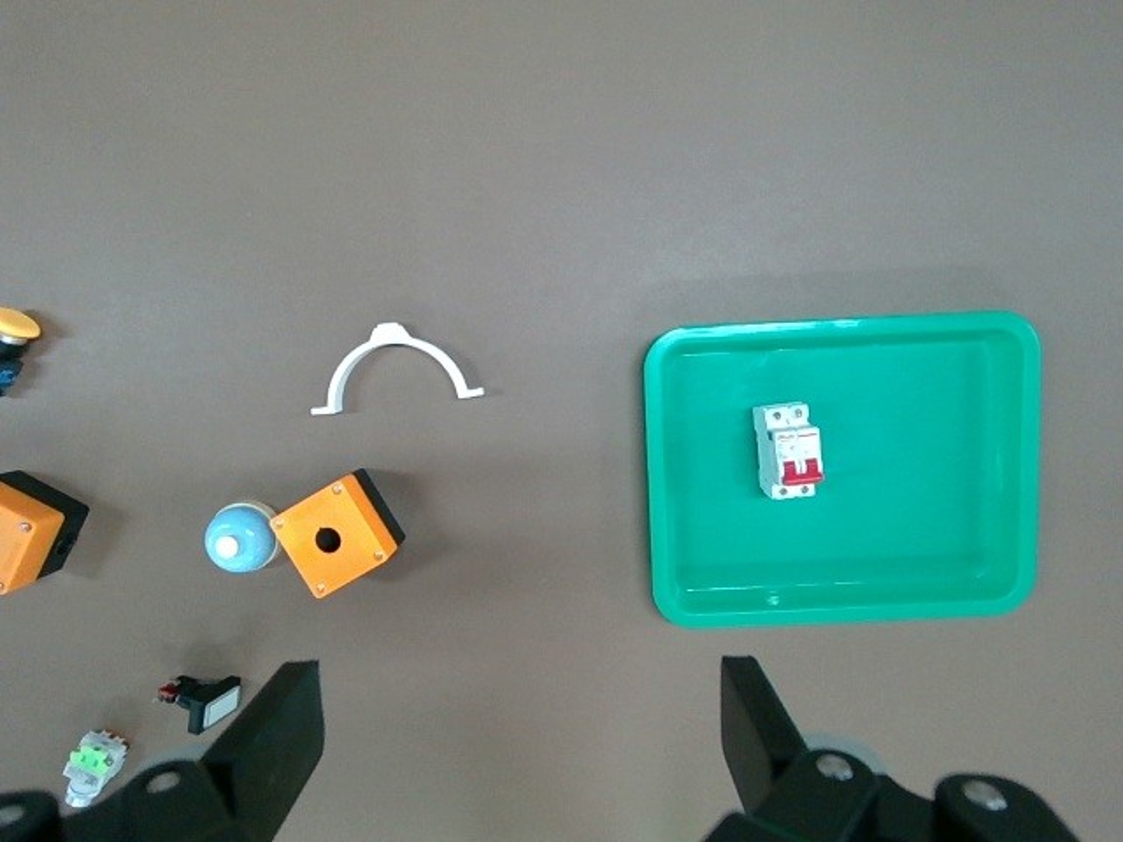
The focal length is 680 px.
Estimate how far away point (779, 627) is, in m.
0.621
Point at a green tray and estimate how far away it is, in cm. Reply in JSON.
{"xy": [918, 527], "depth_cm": 60.6}
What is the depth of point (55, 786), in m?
0.658
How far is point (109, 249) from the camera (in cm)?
59.8
